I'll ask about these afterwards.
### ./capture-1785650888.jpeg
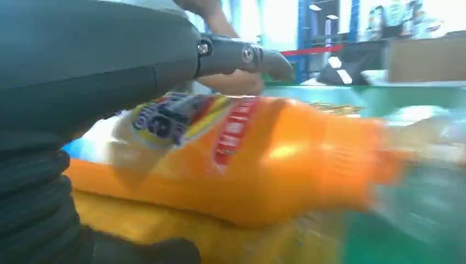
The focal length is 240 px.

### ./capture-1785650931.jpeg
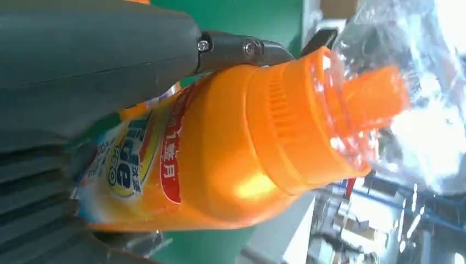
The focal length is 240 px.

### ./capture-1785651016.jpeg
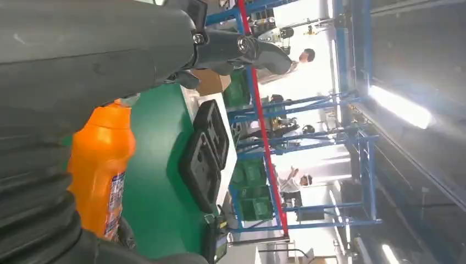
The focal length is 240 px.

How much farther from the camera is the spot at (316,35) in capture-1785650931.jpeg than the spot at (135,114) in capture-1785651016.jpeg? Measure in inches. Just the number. 8
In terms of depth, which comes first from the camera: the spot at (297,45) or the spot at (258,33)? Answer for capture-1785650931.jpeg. spot at (258,33)
